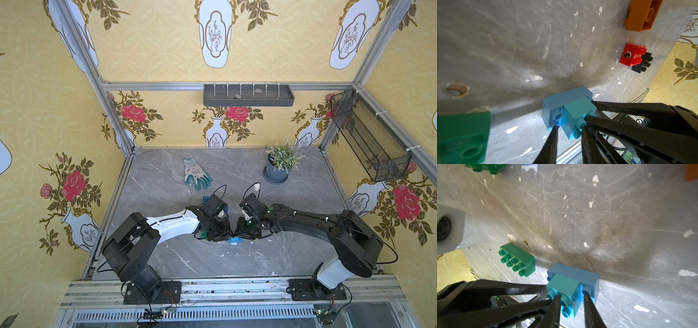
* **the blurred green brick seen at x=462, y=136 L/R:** Left.
